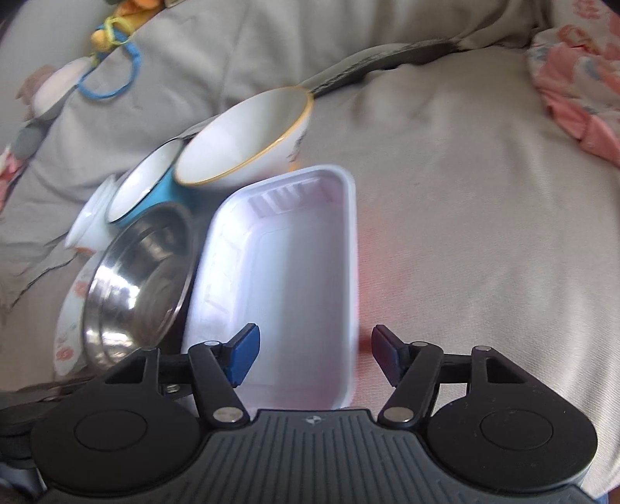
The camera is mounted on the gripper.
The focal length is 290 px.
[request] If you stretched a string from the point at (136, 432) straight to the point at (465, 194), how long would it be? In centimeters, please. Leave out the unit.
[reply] 23.2
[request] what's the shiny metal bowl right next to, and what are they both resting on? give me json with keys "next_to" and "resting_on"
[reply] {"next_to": "white plastic tray", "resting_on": "grey fabric surface"}
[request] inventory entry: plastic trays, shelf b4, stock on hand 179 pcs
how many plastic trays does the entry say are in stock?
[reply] the entry lists 179 pcs in stock.
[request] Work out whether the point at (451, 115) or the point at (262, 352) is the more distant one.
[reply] point at (451, 115)
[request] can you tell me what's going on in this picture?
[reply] a black robot gripper with blue-padded fingers is facing a white plastic tray and a cluster of bowls on wrinkled grey fabric, with some colourful items around the edges.
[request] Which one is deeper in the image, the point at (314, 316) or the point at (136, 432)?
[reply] point at (314, 316)
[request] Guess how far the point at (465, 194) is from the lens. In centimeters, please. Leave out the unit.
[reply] 19.5
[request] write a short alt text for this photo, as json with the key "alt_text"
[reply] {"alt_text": "a black gripper with blue pads in front of a white plastic tray and several bowls on grey fabric"}
